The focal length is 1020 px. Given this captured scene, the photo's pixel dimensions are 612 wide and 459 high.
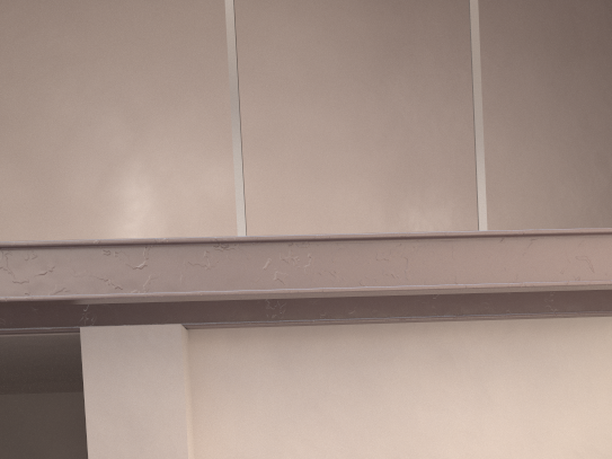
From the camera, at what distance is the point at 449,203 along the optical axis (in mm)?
6452

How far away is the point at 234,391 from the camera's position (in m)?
4.42

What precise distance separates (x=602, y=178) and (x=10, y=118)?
351cm

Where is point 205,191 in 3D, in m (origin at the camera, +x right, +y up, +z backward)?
(-0.58, 0.20, -6.52)

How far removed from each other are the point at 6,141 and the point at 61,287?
300 cm

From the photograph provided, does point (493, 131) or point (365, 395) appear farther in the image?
point (493, 131)

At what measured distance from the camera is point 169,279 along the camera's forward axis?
382cm

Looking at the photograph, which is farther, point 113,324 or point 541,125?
point 541,125

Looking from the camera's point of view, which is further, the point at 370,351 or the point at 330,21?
the point at 330,21

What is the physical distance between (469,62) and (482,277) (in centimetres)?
311

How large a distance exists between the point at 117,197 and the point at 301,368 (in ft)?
8.06

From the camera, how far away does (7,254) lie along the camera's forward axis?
386 cm

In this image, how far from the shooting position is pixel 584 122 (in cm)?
654

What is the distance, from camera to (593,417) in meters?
4.33

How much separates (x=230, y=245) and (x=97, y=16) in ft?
10.9

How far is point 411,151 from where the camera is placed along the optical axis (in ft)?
21.4

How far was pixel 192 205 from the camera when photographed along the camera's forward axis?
21.3 ft

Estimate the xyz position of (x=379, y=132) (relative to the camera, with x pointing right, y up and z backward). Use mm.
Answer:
(448, 558, -6566)

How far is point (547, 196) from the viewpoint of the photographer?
644cm

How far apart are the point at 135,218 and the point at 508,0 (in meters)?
2.59

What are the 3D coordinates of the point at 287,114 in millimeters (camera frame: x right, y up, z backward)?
(-92, 646, -6609)
